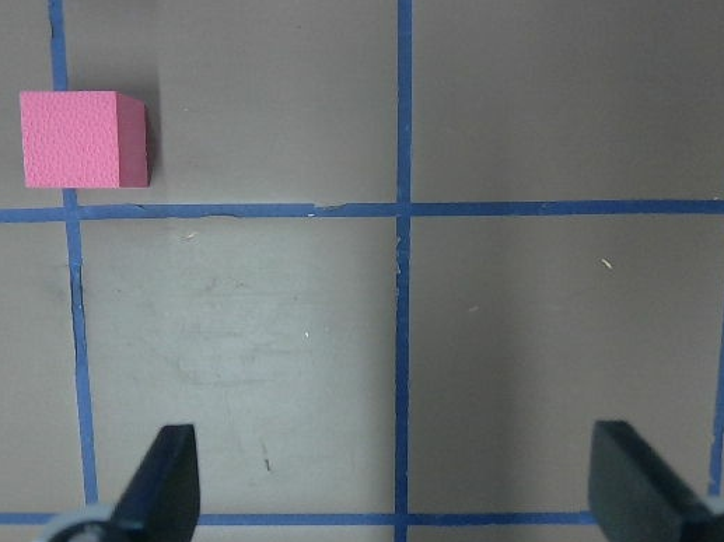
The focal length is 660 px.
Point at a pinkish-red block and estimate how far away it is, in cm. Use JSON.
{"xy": [84, 137], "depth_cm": 40.8}
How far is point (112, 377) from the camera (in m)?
0.49
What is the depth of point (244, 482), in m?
0.51
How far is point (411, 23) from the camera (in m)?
0.45
